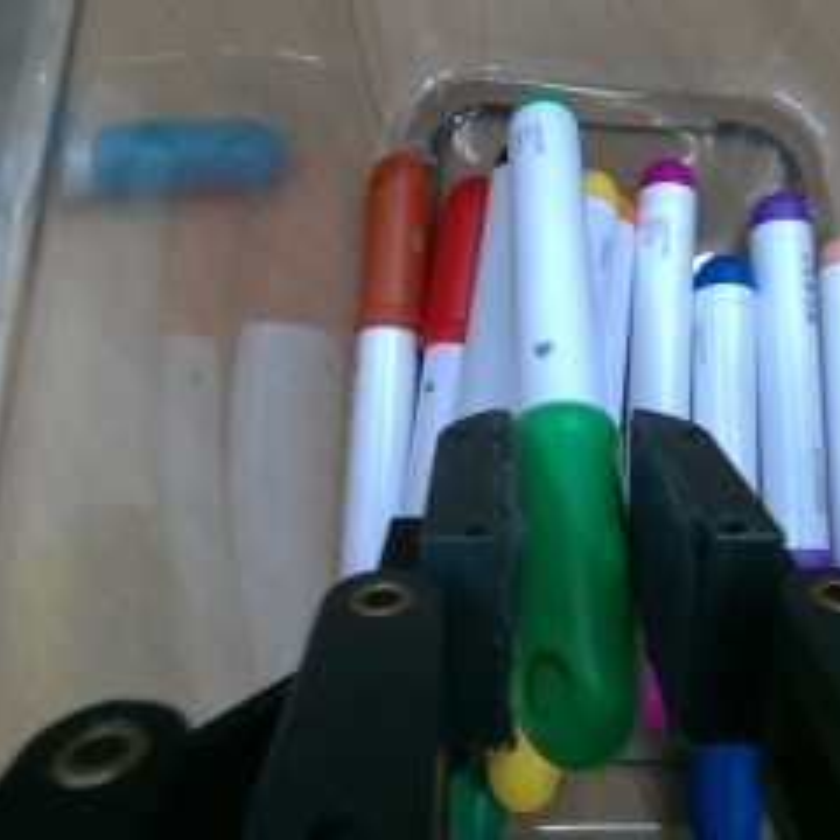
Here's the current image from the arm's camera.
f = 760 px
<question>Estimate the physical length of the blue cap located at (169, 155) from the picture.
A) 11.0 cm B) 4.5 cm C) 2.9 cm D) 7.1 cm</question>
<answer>B)</answer>
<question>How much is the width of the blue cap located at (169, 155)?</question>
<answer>1.6 cm</answer>
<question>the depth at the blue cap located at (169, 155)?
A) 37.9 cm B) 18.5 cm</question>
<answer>B)</answer>
